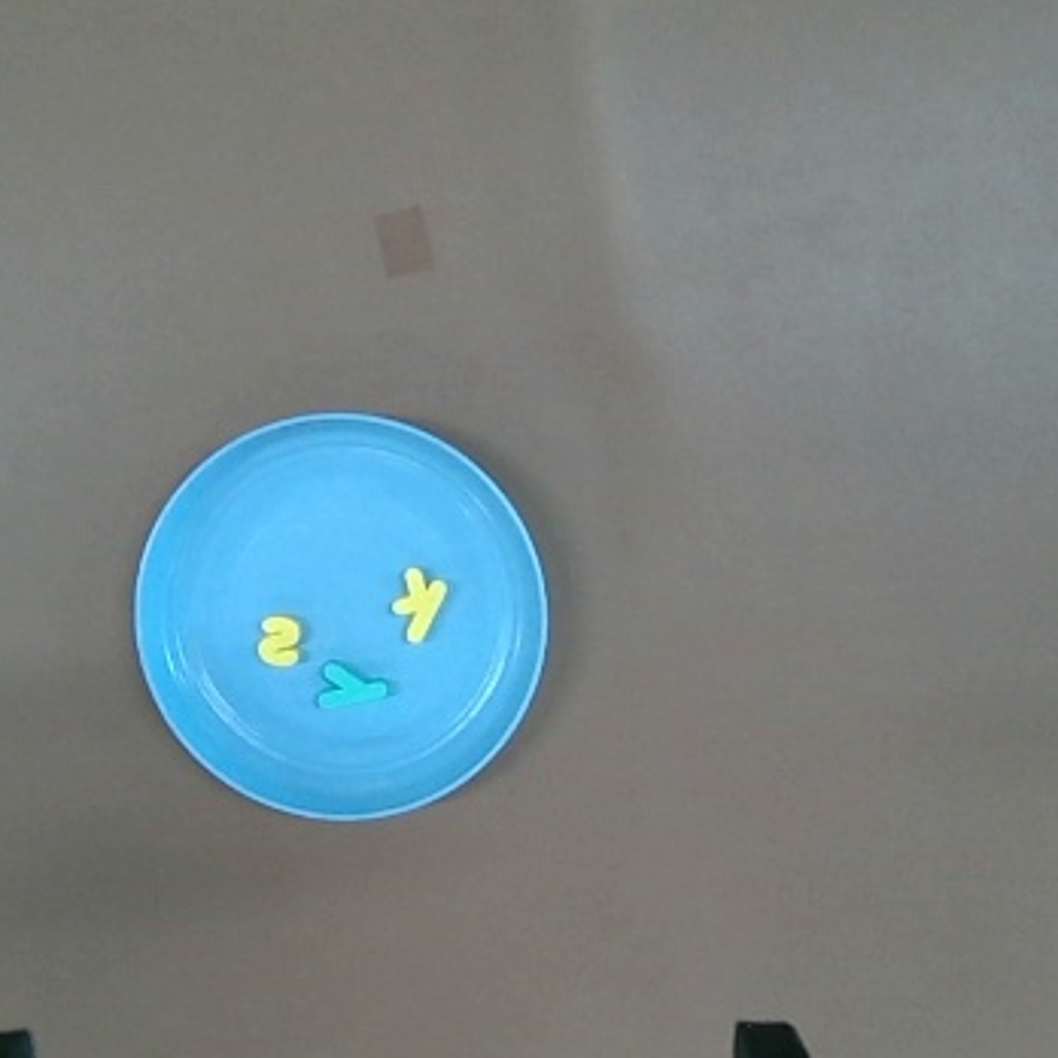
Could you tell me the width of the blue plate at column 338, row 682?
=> I'd put it at 197 mm.
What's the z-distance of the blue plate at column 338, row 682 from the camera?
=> It's about 584 mm away.
